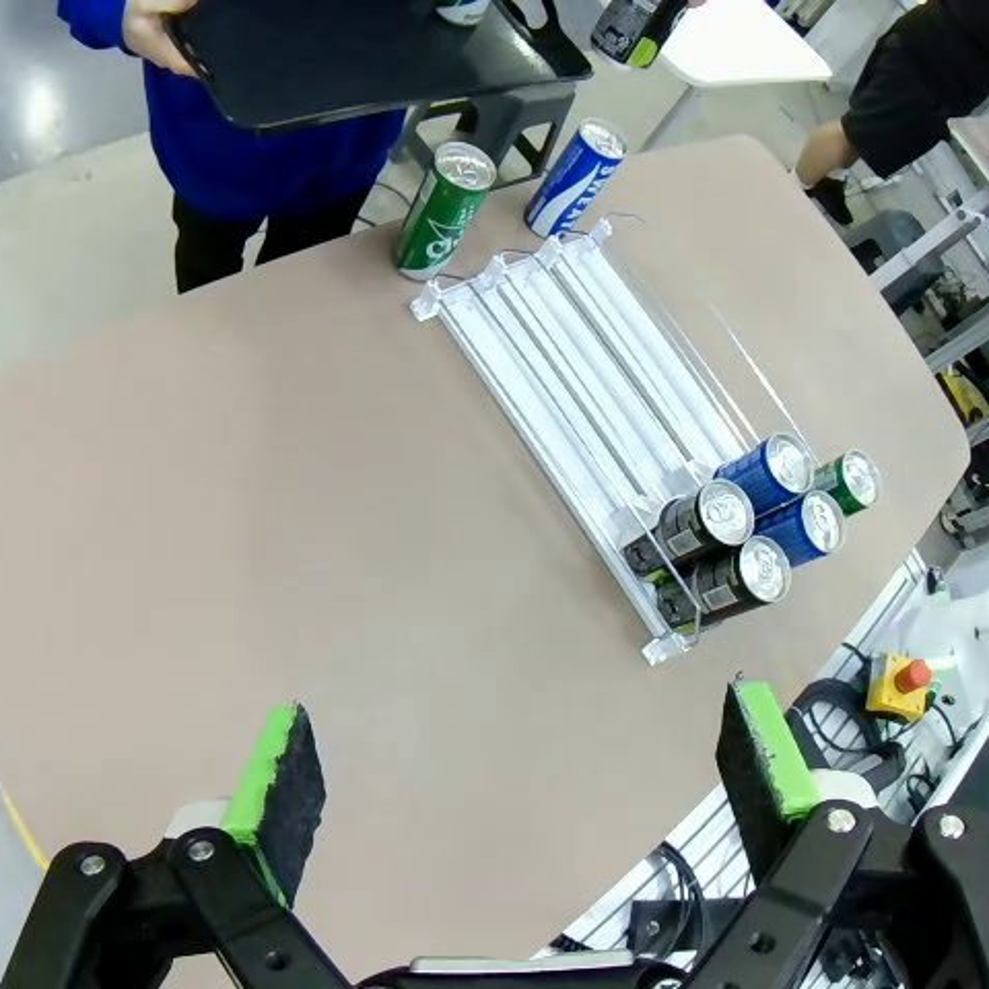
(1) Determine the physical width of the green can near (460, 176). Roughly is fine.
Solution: 48 mm
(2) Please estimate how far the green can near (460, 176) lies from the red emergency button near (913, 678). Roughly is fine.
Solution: 776 mm
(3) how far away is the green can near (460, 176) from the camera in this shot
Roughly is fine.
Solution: 552 mm
